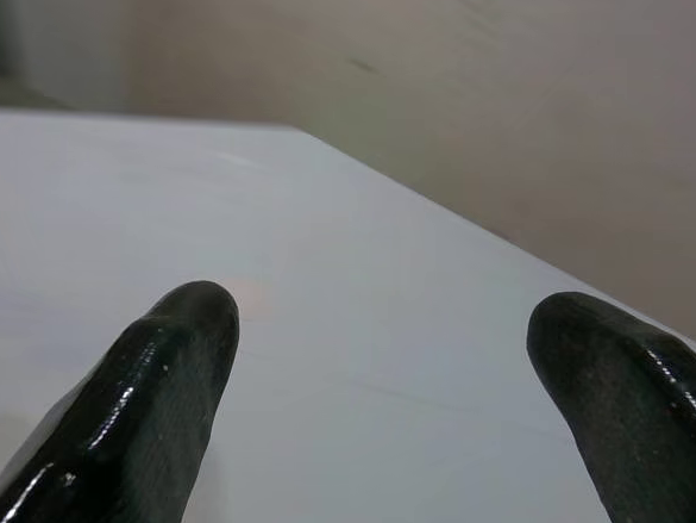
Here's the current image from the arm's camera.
Question: In this image, which is closer: the spot at pixel (625, 74) or the spot at pixel (582, 338)?
Answer: The spot at pixel (582, 338).

Question: With the spot at pixel (603, 419) as zero, what's the depth of the spot at pixel (544, 193)?
Answer: 30 inches.

Question: I'd like to know which is nearer the camera: the spot at pixel (566, 139) or the spot at pixel (546, 306).
Answer: The spot at pixel (546, 306).

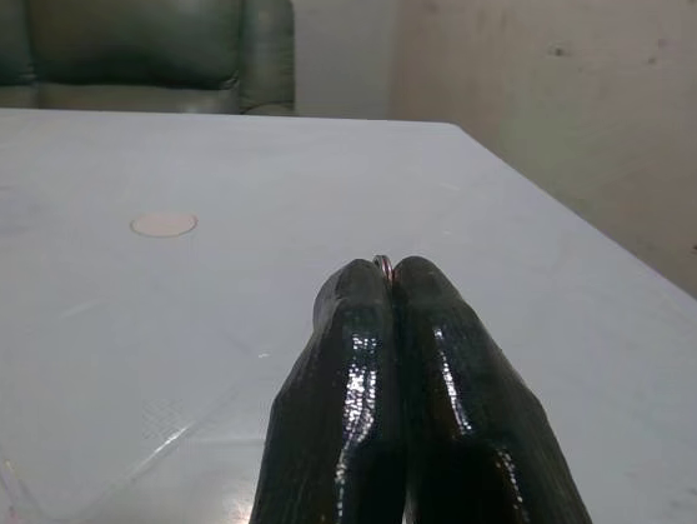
Question: In this image, which is closer: the spot at pixel (590, 154) or the spot at pixel (613, 393)?
Answer: The spot at pixel (613, 393).

Question: With the spot at pixel (6, 415) as zero, what's the depth of the spot at pixel (406, 216)?
Answer: 9 inches.

Question: I'd like to know which is nearer the camera: the spot at pixel (459, 393) or the spot at pixel (51, 285).
Answer: The spot at pixel (459, 393).

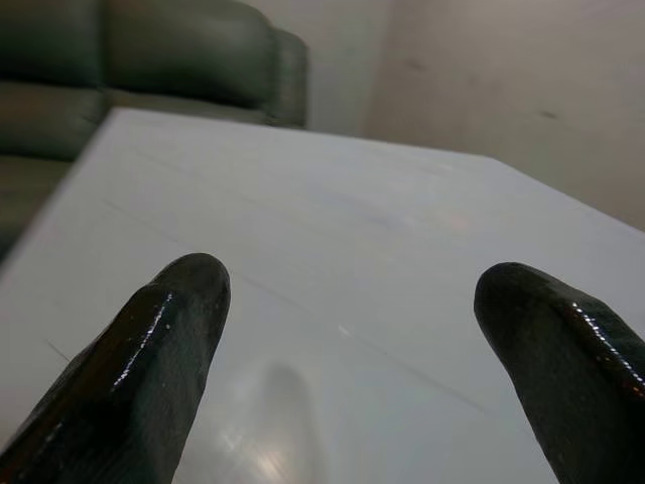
Question: In this image, which is closer: the spot at pixel (287, 428) or the spot at pixel (128, 350)?
Answer: The spot at pixel (128, 350).

Question: I'd like to know which is nearer the camera: the spot at pixel (608, 329) or the spot at pixel (36, 280).
Answer: The spot at pixel (608, 329).

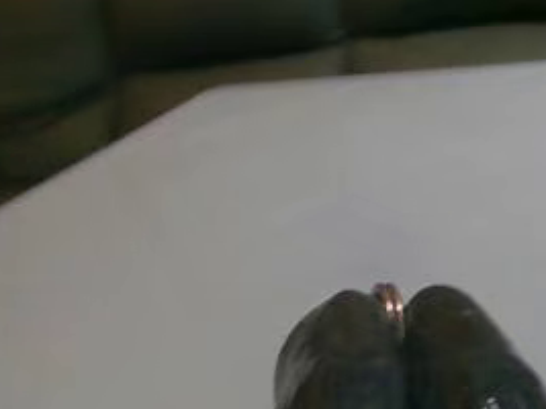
Question: In this image, which is closer: the spot at pixel (473, 88) or the spot at pixel (328, 326)?
Answer: The spot at pixel (328, 326).

